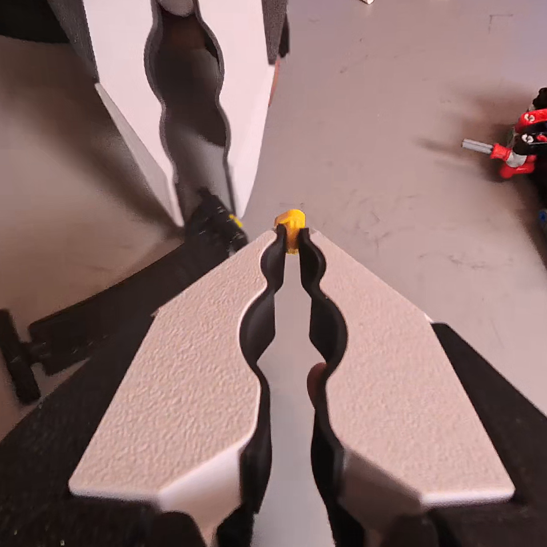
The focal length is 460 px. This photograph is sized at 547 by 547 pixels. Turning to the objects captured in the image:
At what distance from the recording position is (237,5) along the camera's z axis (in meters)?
0.180

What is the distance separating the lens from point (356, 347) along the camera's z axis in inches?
3.45

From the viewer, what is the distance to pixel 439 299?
20.0 cm

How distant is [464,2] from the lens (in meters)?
0.321

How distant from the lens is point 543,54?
0.957ft

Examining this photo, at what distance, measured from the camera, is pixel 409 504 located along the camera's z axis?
0.063 m

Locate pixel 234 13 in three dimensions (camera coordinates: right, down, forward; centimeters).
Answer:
(-1.4, -10.1, 18.1)

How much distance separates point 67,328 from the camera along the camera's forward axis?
0.192 m

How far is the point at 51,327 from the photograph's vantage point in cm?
19.2

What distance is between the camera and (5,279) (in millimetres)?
207

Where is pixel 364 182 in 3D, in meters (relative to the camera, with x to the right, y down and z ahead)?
(0.049, -0.047, 0.235)
